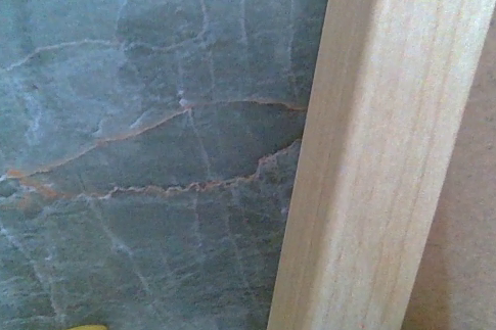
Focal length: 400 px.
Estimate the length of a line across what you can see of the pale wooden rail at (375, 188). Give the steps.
Actual span ~ 2.6 cm
Edges: (297, 174), (435, 200)
Span in pixels = sqrt((435 - 297)**2 + (200 - 174)**2) = 140 px
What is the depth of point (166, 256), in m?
0.089
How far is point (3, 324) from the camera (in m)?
0.089
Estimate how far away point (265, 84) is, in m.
0.080
